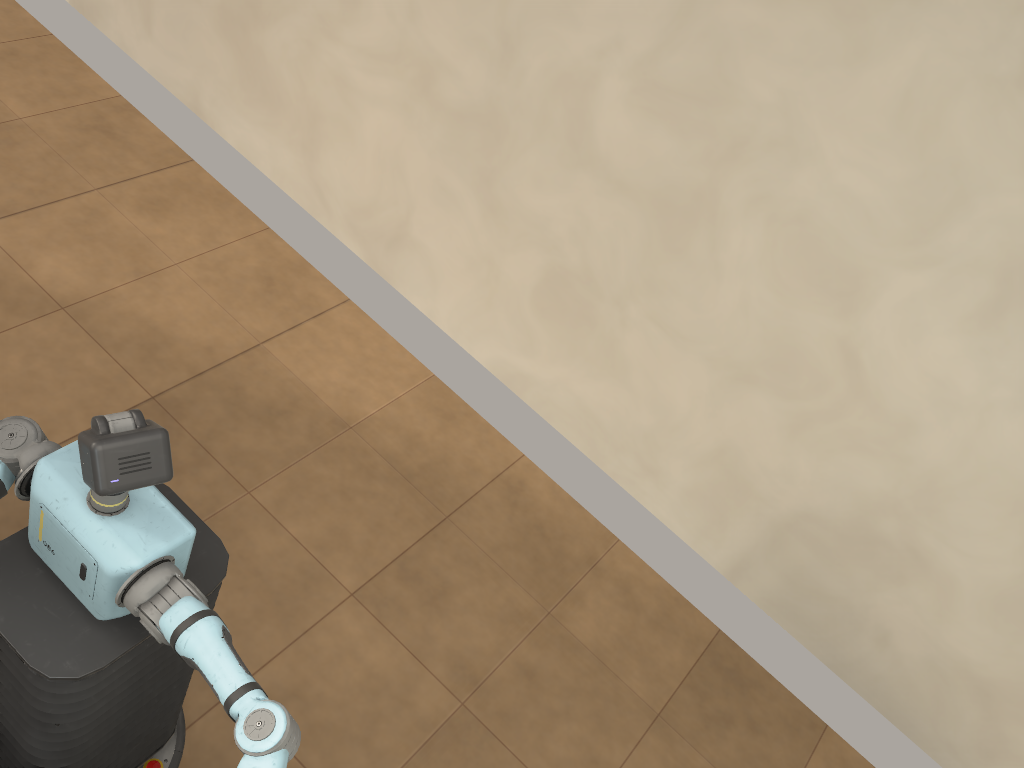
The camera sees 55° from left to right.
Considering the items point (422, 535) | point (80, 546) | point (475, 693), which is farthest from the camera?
point (422, 535)

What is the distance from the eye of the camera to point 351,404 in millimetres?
3731

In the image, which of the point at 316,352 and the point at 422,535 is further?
the point at 316,352

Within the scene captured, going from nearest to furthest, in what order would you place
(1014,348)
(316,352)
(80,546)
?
(80,546) < (1014,348) < (316,352)

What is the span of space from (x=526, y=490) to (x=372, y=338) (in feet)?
2.962

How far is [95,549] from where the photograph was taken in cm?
163.1

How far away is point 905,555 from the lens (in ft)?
10.969

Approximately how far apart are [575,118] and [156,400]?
176.2cm

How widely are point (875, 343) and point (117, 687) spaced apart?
2.375m

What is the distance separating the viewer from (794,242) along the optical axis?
3110 mm

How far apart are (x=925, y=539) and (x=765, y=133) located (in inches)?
57.27

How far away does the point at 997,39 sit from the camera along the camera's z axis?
8.376 ft

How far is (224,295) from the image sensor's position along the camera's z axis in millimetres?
3864

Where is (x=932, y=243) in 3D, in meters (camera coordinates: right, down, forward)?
(1.235, -0.413, 2.863)

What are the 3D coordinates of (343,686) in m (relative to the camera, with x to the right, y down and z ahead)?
(-0.512, 0.920, 2.964)

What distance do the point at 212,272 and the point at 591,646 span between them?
81.98 inches

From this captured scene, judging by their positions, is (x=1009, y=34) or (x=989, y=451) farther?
(x=989, y=451)

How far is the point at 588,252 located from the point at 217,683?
2.390m

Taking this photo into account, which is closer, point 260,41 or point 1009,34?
point 1009,34

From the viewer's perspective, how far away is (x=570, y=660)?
332.9 cm

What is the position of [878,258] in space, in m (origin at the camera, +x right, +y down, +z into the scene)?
(1.118, -0.383, 2.974)

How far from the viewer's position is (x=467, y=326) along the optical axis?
4.109 m

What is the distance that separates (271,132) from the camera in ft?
14.168
